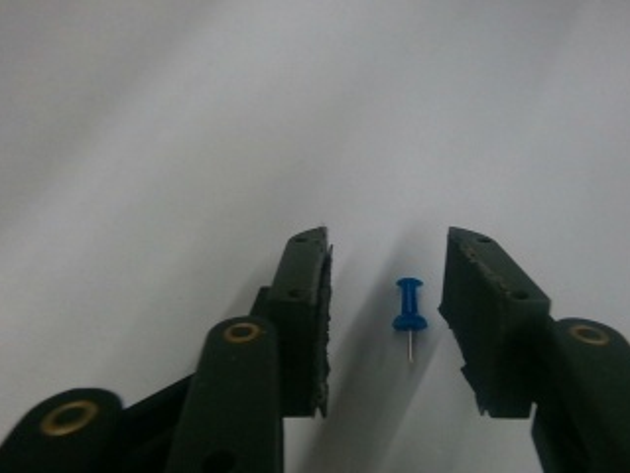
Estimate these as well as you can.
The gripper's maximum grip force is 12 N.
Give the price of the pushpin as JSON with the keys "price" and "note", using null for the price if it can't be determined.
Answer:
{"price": null, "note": "The price can't be told from the photo."}
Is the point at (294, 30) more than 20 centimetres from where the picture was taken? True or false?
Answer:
False
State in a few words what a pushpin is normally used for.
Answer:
Pinning paper to a board
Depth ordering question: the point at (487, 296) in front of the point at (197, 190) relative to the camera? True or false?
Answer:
True
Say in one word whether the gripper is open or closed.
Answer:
Open
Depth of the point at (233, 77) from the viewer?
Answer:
~14.8 centimetres
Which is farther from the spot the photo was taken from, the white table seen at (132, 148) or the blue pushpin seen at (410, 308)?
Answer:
The white table
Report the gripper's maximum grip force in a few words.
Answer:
12 N
